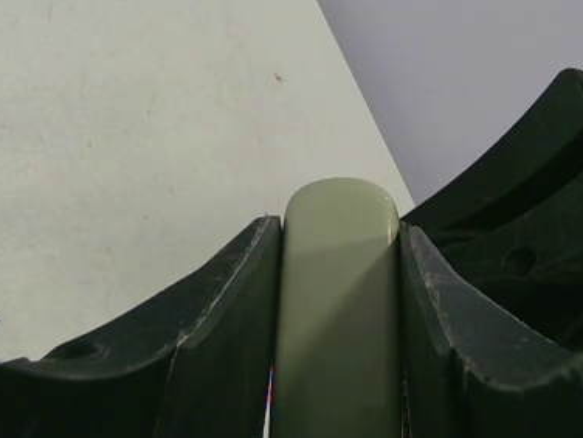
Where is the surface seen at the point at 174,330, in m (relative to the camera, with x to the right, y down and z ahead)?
(-0.015, 0.015, 0.086)

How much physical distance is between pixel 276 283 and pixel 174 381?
6.6cm

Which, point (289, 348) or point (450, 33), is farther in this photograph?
point (450, 33)

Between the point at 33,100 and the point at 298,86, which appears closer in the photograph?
the point at 33,100

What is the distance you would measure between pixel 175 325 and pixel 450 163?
77.0 centimetres

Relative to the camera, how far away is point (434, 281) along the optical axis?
0.102 metres

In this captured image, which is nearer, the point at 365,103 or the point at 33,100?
the point at 33,100

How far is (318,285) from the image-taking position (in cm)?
13.3

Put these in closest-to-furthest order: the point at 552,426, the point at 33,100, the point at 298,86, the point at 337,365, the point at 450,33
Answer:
the point at 552,426, the point at 337,365, the point at 33,100, the point at 298,86, the point at 450,33

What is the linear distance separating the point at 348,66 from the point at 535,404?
31.80 inches

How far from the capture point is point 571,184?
152 mm

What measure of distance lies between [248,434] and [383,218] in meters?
0.053

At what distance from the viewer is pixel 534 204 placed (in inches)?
6.59

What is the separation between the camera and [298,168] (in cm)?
63.3

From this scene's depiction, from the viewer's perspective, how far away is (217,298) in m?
0.098

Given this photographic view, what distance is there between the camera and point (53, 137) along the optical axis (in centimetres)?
42.2

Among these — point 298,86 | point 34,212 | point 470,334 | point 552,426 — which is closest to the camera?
point 552,426

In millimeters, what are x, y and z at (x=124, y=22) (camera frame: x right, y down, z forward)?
(-139, -165, 515)

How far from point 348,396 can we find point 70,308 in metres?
0.301

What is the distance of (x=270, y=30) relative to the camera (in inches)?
27.31

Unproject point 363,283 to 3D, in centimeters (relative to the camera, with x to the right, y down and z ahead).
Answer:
(1.6, 1.4, 13.2)

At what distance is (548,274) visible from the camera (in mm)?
150

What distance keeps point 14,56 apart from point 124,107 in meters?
0.085
